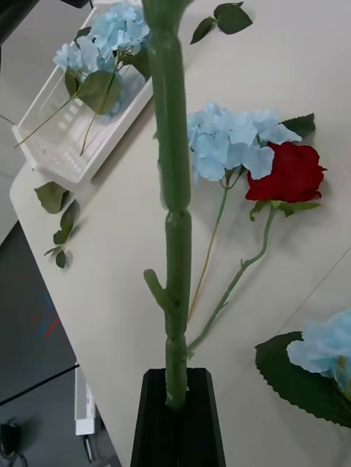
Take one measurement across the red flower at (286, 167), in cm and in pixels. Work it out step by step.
Physical span ≈ 6.0 cm
Opposite edges: (285, 200), (287, 142)
Apparent span = √((287 − 285)² + (200 − 142)²) = 58 px
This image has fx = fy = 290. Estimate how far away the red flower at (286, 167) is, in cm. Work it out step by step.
Distance = focal length × physical span ÷ apparent span = 290 × 6.0 ÷ 58 = 30.0 cm
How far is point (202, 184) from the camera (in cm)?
43.5
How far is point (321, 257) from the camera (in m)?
0.304
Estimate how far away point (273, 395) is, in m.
0.288
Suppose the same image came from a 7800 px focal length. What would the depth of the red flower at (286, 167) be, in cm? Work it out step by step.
Distance = focal length × physical span ÷ apparent span = 7800 × 6.0 ÷ 58 = 806.9 cm
